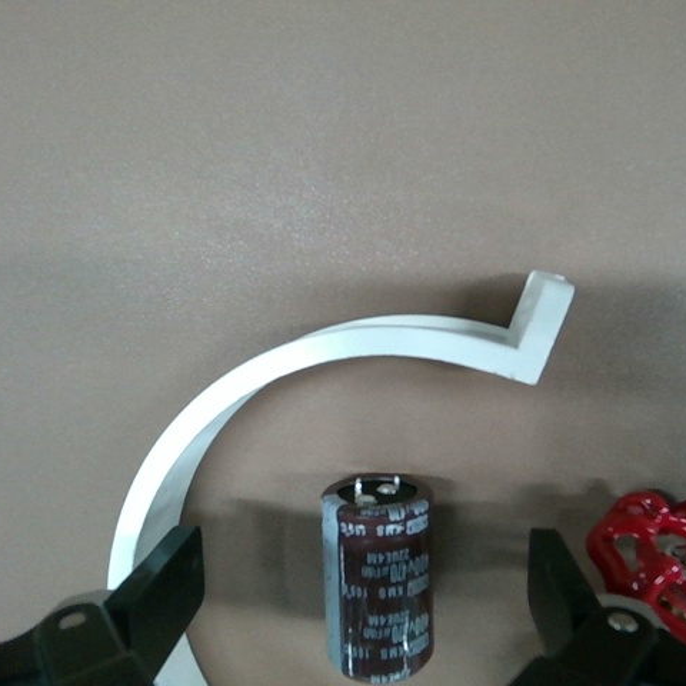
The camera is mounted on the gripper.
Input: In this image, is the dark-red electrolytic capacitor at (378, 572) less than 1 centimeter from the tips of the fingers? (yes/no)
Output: no
